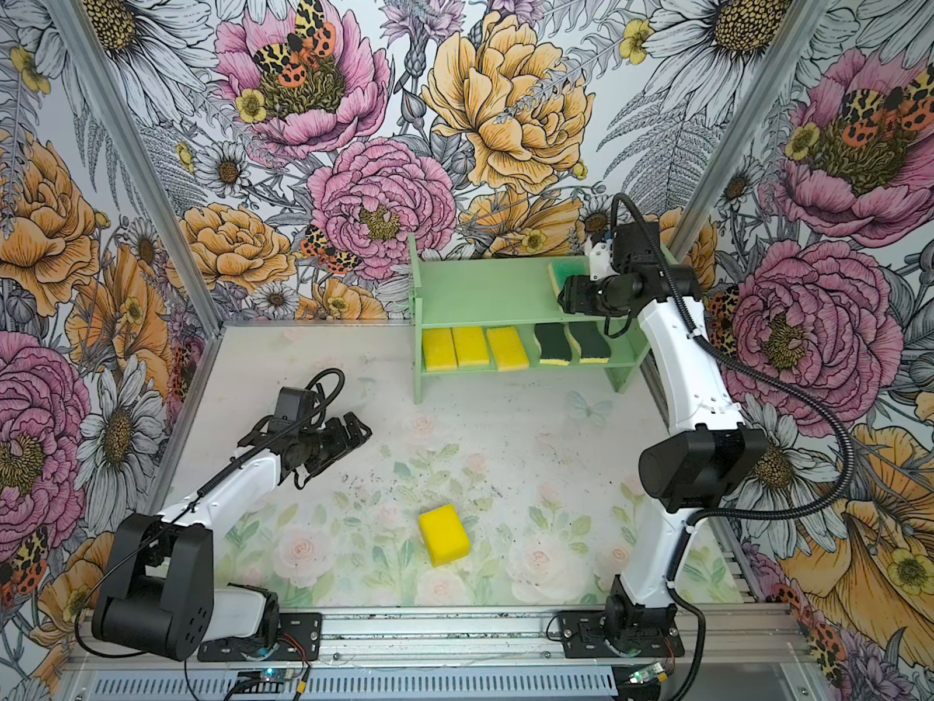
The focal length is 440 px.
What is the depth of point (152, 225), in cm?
99.4
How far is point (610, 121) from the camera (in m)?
0.890
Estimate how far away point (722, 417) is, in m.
0.512
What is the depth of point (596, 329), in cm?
103.4
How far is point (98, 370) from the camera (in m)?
0.814
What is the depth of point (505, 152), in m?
0.935
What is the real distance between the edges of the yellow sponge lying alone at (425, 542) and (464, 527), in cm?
7.9
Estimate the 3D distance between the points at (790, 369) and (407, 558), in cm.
76.8
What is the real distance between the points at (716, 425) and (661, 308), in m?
0.158
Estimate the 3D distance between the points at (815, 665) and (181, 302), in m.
1.459
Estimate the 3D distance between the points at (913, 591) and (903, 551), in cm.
5.0
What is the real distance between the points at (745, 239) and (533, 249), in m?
0.429
